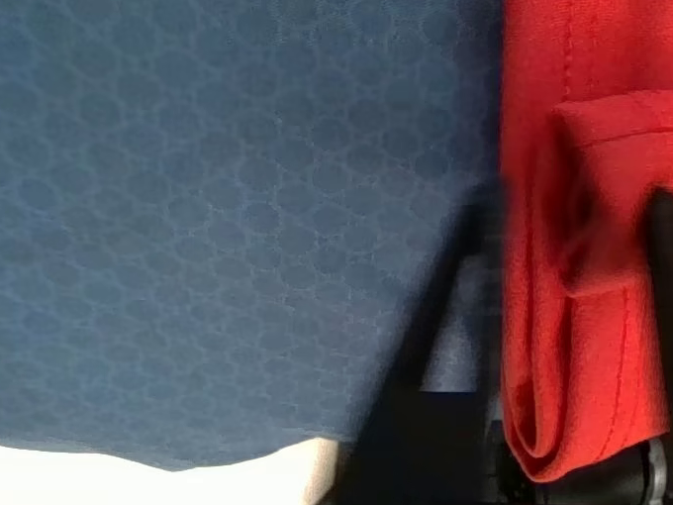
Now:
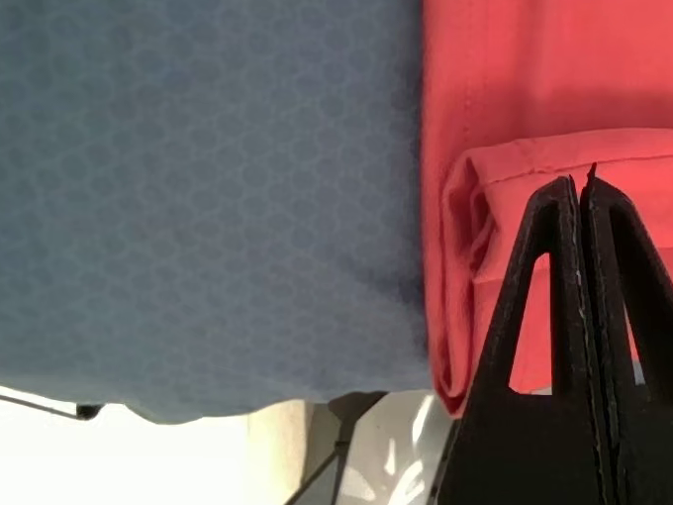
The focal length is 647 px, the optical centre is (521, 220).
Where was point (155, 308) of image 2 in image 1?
[132, 355]
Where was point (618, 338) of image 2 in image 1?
on the gripper
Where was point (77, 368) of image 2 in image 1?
[37, 431]
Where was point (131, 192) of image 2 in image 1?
[80, 201]
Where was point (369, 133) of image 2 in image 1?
[422, 106]
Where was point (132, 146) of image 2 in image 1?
[74, 134]
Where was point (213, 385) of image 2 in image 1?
[220, 440]
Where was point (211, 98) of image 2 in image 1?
[187, 59]
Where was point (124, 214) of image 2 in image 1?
[73, 232]
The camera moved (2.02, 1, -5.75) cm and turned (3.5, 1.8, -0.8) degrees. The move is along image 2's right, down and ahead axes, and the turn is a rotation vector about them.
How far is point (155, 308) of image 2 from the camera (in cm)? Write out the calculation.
Same point in image 1: (132, 355)
Lens distortion: small
Corrected for the turn = (132, 355) rotated by (-3.5, -1.8, 0.8) degrees = (96, 394)
Disparity in y = 394 - 308 = 86 px
Pixels from centre = 394 - 220 = 174 px
Depth = (focal length * move down - pixels from centre * move ahead) / disparity = (647 * 1 - 174 * (-5.75)) / 86 = (647 - (-1000.5)) / 86 = 1647.5 / 86 = 19.2 cm
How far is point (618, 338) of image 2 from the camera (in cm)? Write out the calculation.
Same point in image 1: it moves with the camera, so can't triangulate
Depth by eye: about 9.0 cm
